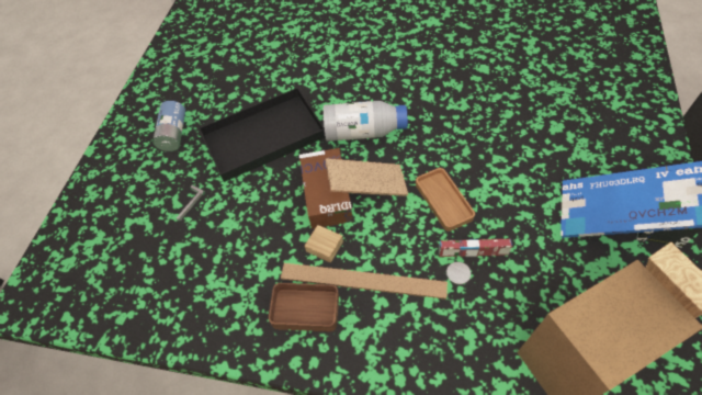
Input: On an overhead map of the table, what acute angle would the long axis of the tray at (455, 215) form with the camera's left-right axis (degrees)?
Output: 65°
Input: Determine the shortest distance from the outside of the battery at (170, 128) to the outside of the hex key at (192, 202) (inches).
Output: 2.5in
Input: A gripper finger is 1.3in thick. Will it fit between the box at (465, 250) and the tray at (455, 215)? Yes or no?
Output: no
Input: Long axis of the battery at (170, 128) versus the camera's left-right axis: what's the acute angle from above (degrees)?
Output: 87°
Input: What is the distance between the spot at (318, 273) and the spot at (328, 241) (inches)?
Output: 1.4in
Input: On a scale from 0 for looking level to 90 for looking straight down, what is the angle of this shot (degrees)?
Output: 57°
